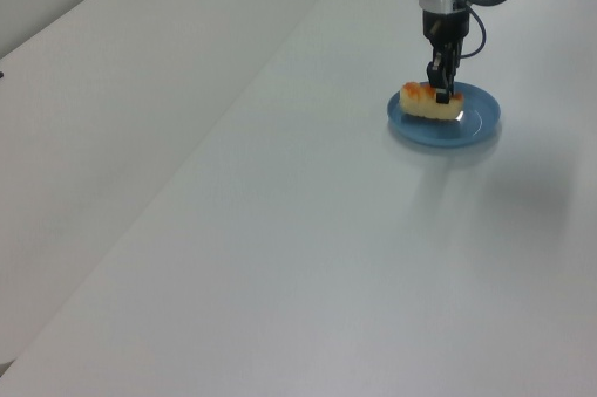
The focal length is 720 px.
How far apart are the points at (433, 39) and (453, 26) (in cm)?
4.0
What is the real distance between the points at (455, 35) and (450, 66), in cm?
6.2
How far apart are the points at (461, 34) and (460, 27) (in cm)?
1.4
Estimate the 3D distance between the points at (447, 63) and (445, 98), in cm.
7.0
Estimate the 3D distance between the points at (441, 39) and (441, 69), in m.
0.049
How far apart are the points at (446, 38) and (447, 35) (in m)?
0.004
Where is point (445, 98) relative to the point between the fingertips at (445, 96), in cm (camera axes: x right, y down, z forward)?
-0.5, 0.6, -2.7
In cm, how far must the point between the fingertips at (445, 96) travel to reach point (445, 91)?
3.7
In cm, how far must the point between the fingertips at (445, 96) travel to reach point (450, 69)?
7.5
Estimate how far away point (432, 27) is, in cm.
114.6
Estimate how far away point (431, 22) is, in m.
1.144
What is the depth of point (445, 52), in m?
1.159
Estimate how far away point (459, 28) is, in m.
1.140
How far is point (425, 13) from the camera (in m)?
1.147
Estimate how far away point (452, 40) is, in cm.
114.8
